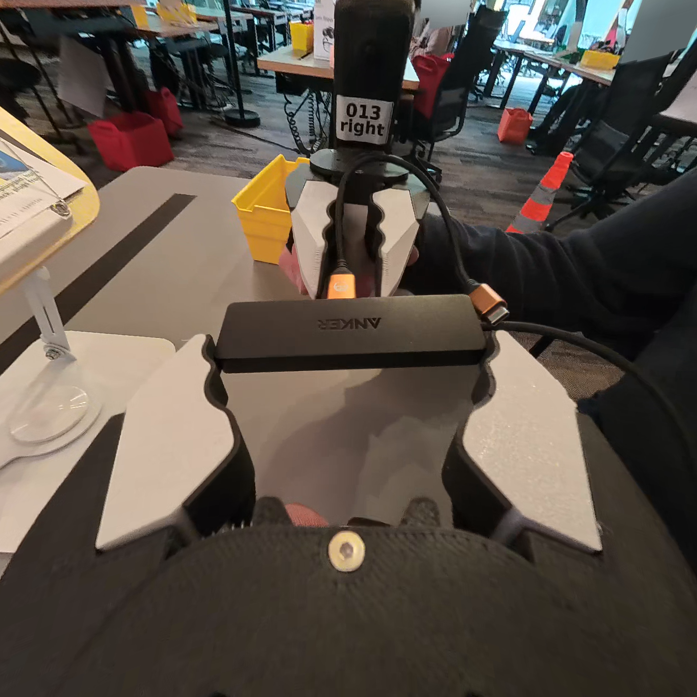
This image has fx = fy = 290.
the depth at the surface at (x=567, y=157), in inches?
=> roughly 42.0 in
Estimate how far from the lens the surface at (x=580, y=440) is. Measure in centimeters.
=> roughly 7.2 cm
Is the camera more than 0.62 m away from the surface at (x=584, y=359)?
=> yes
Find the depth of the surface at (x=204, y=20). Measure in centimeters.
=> roughly 297.1 cm
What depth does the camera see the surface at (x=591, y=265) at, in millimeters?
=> roughly 321 mm
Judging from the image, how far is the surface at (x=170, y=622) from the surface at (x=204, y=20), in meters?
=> roughly 4.693 m
